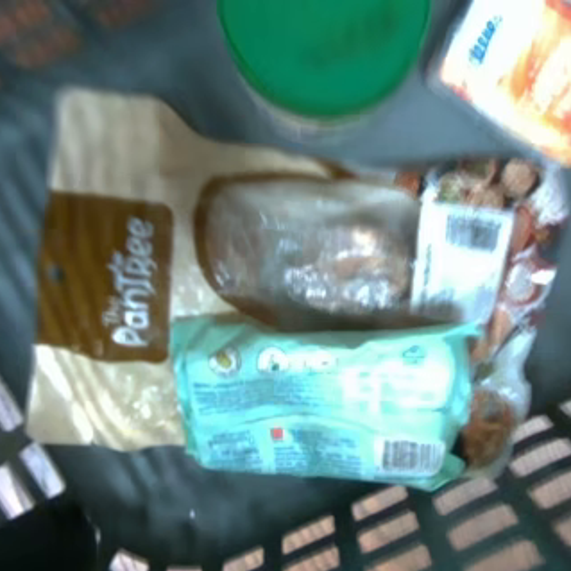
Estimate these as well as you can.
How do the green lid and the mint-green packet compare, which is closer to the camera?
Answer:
The green lid.
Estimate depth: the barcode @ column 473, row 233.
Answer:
24.8 cm.
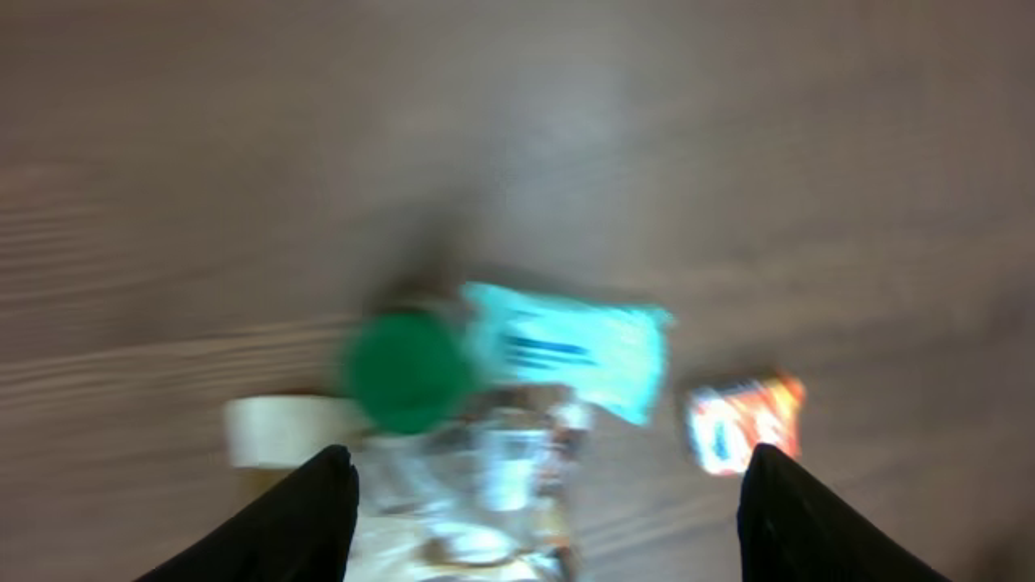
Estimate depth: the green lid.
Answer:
25.6 cm.
